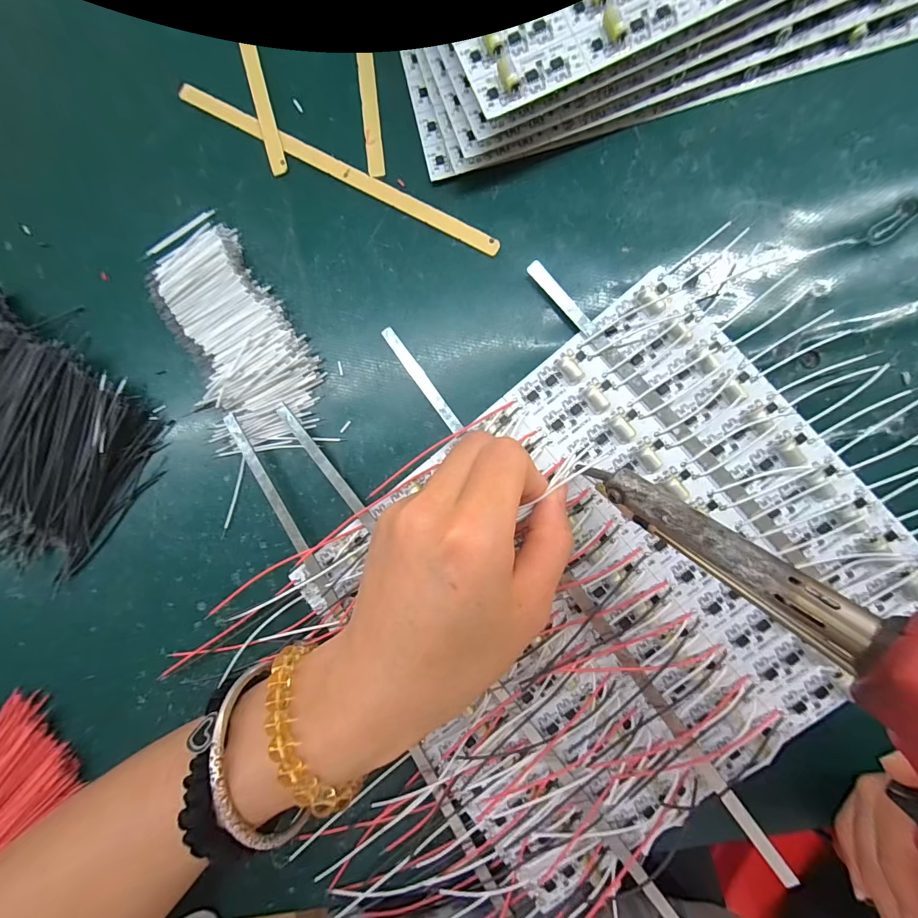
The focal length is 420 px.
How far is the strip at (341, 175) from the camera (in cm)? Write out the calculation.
Edge pixels: (179, 90), (498, 251)
Real size ≈ 18.5 cm
Size in the image = √((498 − 179)² + (251 − 90)²) = 357 px
Depth = focal length × real size ÷ size in the image = 420 × 18.5 ÷ 357 = 21.8 cm
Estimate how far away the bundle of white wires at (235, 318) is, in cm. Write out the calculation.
Edge pixels: (190, 220), (286, 446)
Real size ≈ 12.7 cm
Size in the image = √((286 − 190)² + (446 − 220)²) = 246 px
Depth = focal length × real size ÷ size in the image = 420 × 12.7 ÷ 246 = 21.7 cm
